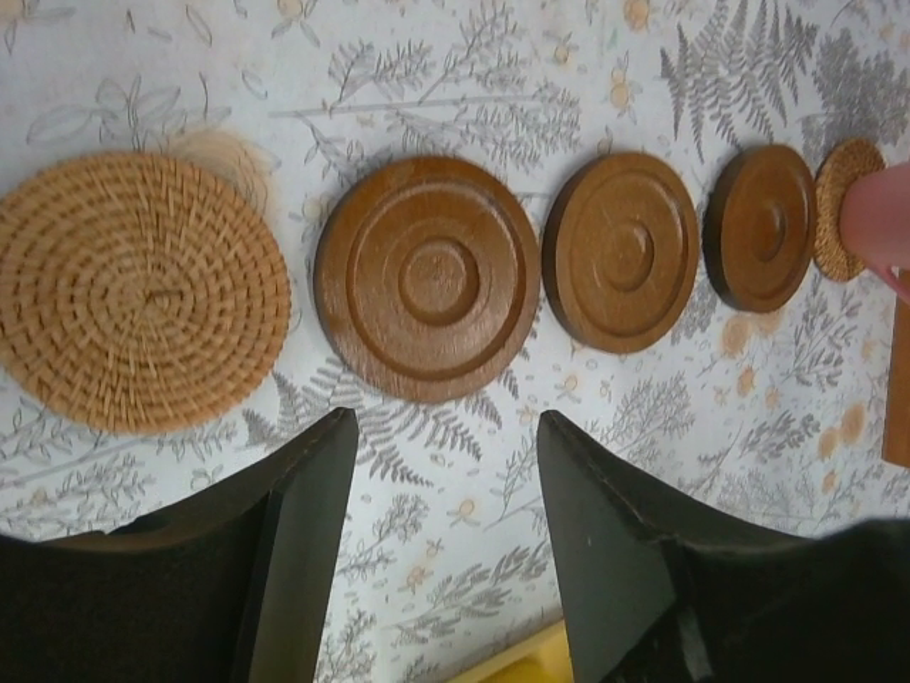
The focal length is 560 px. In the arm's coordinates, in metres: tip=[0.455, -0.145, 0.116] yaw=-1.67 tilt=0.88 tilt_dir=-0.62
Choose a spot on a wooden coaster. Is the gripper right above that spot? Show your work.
Wooden coaster: at (428, 262)
Where the gripper would land: (324, 364)
Offset right in the image ≈ 0.046 m
Offset up in the image ≈ 0.043 m
Image right, in the arm's axes = (cos(yaw), sin(yaw)) = (cos(-1.67), sin(-1.67)) = (-0.099, -0.995)
Image up, in the arm's axes = (-sin(yaw), cos(yaw)) = (0.995, -0.099)
Move = offset right × image right + offset up × image up = 0.046 × (-0.099, -0.995) + 0.043 × (0.995, -0.099) = (0.038, -0.050) m
New position = tip + move = (0.455, -0.145) + (0.038, -0.050) = (0.493, -0.195) m
Distance to move = √(0.038² + (-0.050)²) = 0.063 m
Lined up (within 0.02 m)? 0.063 ≥ 0.02, so no
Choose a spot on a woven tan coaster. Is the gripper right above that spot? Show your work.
Woven tan coaster: at (147, 288)
Where the gripper would land: (324, 364)
Offset right in the image ≈ -0.065 m
Offset up in the image ≈ 0.033 m
Image right, in the arm's axes = (cos(yaw), sin(yaw)) = (cos(-1.67), sin(-1.67)) = (-0.099, -0.995)
Image up, in the arm's axes = (-sin(yaw), cos(yaw)) = (0.995, -0.099)
Move = offset right × image right + offset up × image up = -0.065 × (-0.099, -0.995) + 0.033 × (0.995, -0.099) = (0.039, 0.061) m
New position = tip + move = (0.455, -0.145) + (0.039, 0.061) = (0.494, -0.084) m
Distance to move = √(0.039² + 0.061²) = 0.072 m
Lined up (within 0.02 m)? 0.072 ≥ 0.02, so no
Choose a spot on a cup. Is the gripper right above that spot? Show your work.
Cup: at (876, 199)
Where the gripper would land: (324, 364)
Offset right in the image ≈ 0.380 m
Offset up in the image ≈ 0.090 m
Image right, in the arm's axes = (cos(yaw), sin(yaw)) = (cos(-1.67), sin(-1.67)) = (-0.099, -0.995)
Image up, in the arm's axes = (-sin(yaw), cos(yaw)) = (0.995, -0.099)
Move = offset right × image right + offset up × image up = 0.380 × (-0.099, -0.995) + 0.090 × (0.995, -0.099) = (0.052, -0.387) m
New position = tip + move = (0.455, -0.145) + (0.052, -0.387) = (0.507, -0.532) m
Distance to move = √(0.052² + (-0.387)²) = 0.390 m
Lined up (within 0.02 m)? 0.390 ≥ 0.02, so no
